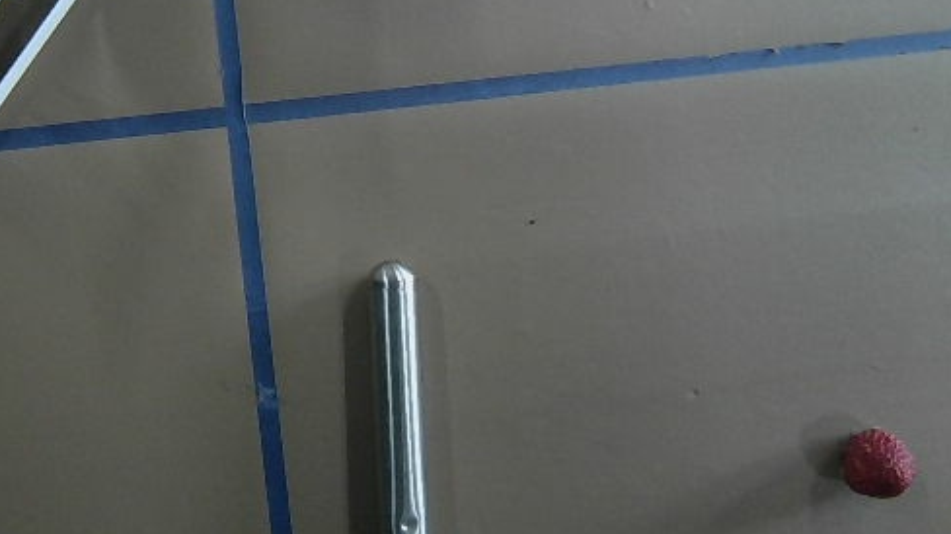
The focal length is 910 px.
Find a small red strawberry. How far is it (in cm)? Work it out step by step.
Position in the image: (879, 466)
Endpoints: (880, 429), (880, 497)
Span in the image = 497 - 429 = 68 px
Physical span ≈ 3.1 cm
Distance = focal length · physical span / span in the image = 910 · 3.1 / 68 = 41.5 cm
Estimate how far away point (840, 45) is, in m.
0.448
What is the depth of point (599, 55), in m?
0.441
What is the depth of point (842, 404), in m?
0.443
